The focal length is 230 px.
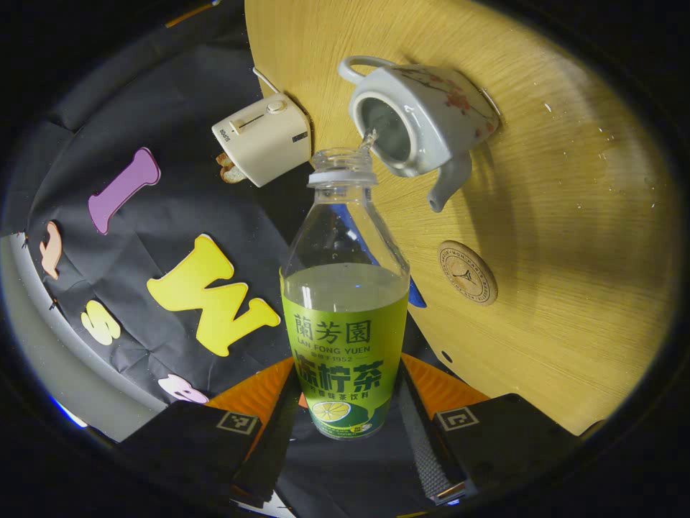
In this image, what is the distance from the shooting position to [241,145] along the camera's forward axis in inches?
11.60

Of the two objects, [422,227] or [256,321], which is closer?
[422,227]

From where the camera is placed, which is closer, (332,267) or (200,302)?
(332,267)

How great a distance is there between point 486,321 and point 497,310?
0.054m

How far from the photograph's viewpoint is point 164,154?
43.0cm

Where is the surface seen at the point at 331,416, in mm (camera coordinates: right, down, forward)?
(-7, 99, 99)

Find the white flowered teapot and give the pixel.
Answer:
(420, 119)

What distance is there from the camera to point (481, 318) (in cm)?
29.4

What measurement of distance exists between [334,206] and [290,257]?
3.0cm

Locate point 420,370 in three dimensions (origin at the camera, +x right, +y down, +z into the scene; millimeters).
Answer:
(41, 68, 105)

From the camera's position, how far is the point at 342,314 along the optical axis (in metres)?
0.082

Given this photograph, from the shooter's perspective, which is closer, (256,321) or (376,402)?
(376,402)

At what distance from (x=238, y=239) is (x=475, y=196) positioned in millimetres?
532

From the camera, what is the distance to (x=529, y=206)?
0.397ft

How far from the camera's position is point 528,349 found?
209mm

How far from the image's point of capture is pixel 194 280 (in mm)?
539

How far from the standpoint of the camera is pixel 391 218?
365 millimetres

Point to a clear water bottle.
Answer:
(344,302)

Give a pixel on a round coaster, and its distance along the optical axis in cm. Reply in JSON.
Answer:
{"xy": [467, 273], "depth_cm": 26.2}

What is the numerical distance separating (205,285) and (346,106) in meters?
0.587
